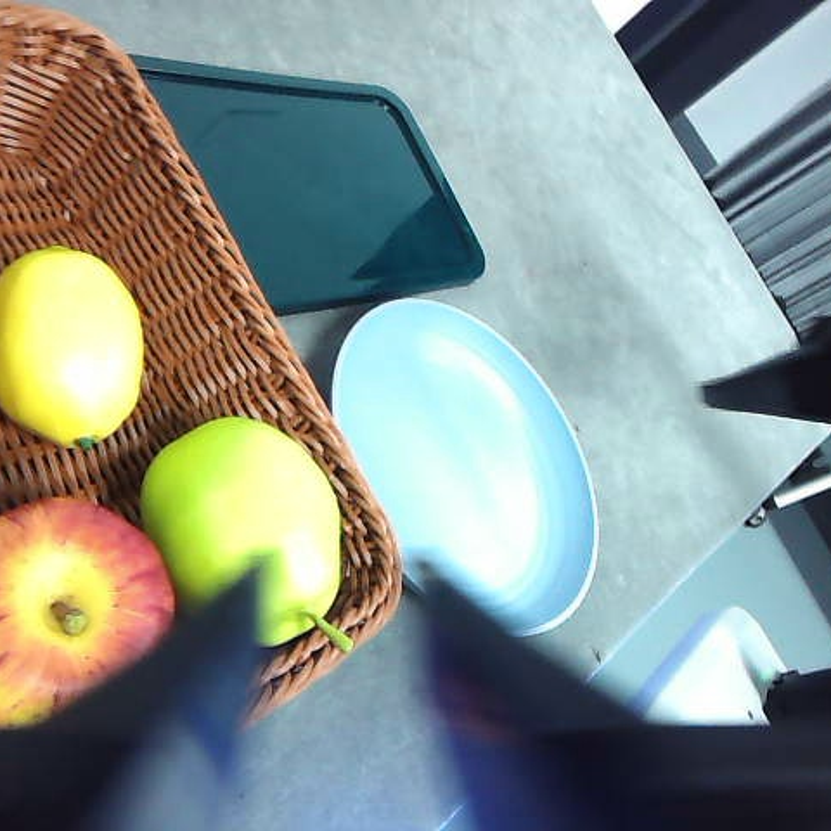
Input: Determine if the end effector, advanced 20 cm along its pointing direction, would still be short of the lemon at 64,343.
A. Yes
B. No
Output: B
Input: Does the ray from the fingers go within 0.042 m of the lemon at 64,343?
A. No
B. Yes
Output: A
